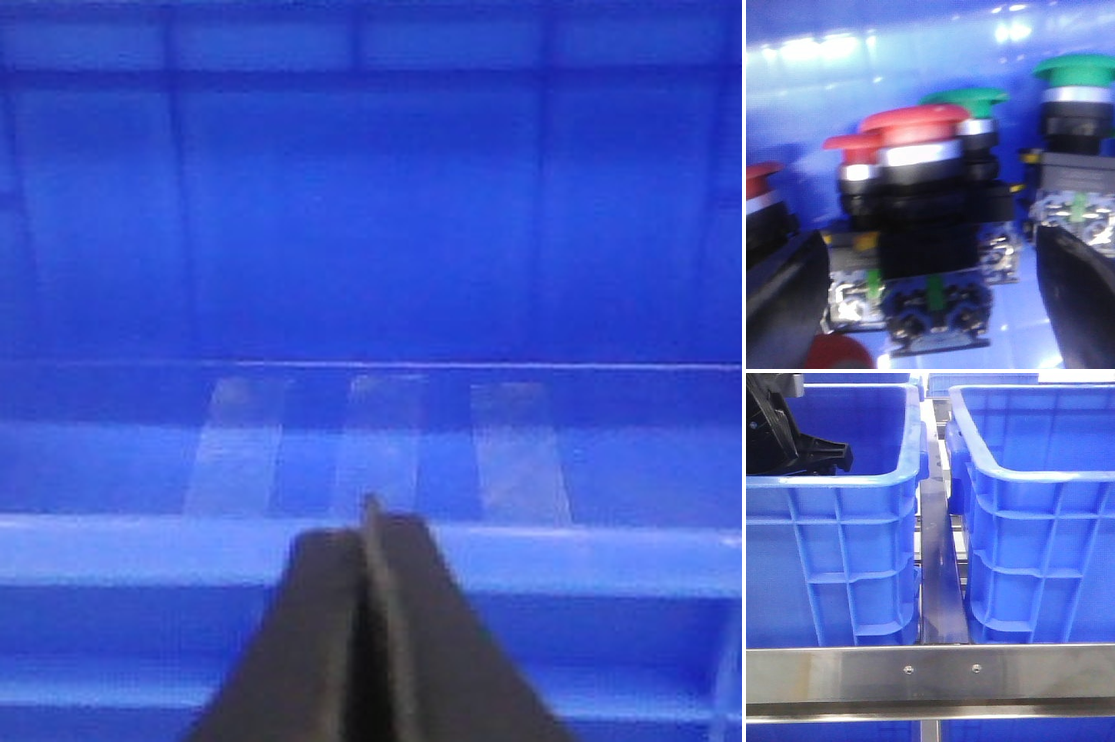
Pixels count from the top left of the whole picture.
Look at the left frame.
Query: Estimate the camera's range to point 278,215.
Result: ~49.6 centimetres.
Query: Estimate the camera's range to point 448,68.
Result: ~46.4 centimetres.
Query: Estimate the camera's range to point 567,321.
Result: ~51.8 centimetres.
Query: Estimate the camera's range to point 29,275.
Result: ~51.2 centimetres.
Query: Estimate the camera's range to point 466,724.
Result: ~8.2 centimetres.
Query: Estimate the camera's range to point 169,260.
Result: ~50.7 centimetres.
